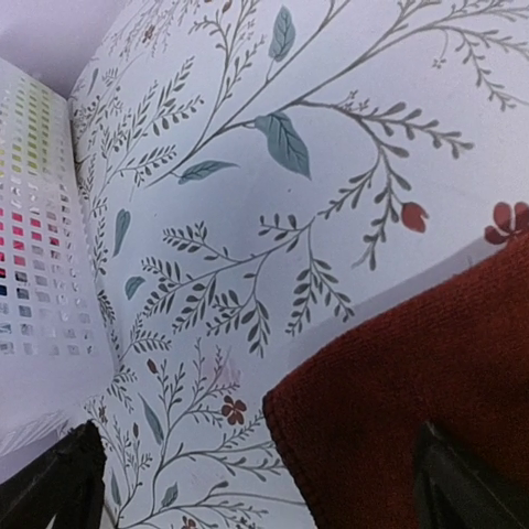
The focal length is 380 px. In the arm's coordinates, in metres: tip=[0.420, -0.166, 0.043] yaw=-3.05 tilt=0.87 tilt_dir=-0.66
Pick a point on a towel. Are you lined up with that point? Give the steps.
Towel: pixel (498, 355)
Where the gripper would land, going straight down: (304, 428)
Gap right in the image ≈ 0.057 m
Gap up in the image ≈ 0.025 m
Image right, in the arm's axes = (cos(yaw), sin(yaw)) = (cos(-3.05), sin(-3.05)) = (-0.996, -0.091)
Image up, in the arm's axes = (-sin(yaw), cos(yaw)) = (0.091, -0.996)
Move = gap right × image right + gap up × image up = 0.057 × (-0.996, -0.091) + 0.025 × (0.091, -0.996) = (-0.054, -0.030) m
Goal = tip + move = (0.420, -0.166) + (-0.054, -0.030) = (0.366, -0.196) m
Distance to move = √((-0.054)² + (-0.030)²) = 0.062 m
Lined up (within 0.02 m)? 0.062 ≥ 0.02, so no
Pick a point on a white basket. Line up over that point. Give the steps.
White basket: pixel (25, 353)
Where the gripper would land, going straight down: (304, 428)
Gap right in the image ≈ -0.130 m
Gap up in the image ≈ 0.012 m
Image right, in the arm's axes = (cos(yaw), sin(yaw)) = (cos(-3.05), sin(-3.05)) = (-0.996, -0.091)
Image up, in the arm's axes = (-sin(yaw), cos(yaw)) = (0.091, -0.996)
Move = gap right × image right + gap up × image up = -0.130 × (-0.996, -0.091) + 0.012 × (0.091, -0.996) = (0.131, 0.000) m
Goal = tip + move = (0.420, -0.166) + (0.131, 0.000) = (0.551, -0.166) m
Distance to move = √(0.131² + 0.000²) = 0.131 m
Lined up already (within 0.02 m)? 0.131 ≥ 0.02, so no
